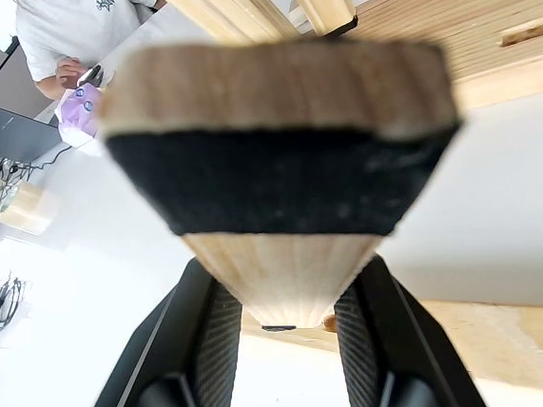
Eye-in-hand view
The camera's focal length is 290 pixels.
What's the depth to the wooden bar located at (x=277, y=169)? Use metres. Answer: approximately 0.041 metres
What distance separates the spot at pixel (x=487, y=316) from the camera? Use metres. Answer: approximately 0.133 metres
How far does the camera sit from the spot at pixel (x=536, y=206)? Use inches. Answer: approximately 5.8 inches
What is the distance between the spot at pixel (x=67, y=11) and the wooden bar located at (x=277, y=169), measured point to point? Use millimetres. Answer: approximately 1282 millimetres
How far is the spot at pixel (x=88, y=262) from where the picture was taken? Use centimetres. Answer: approximately 41.6 centimetres
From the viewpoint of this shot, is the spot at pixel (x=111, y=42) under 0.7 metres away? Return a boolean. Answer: false
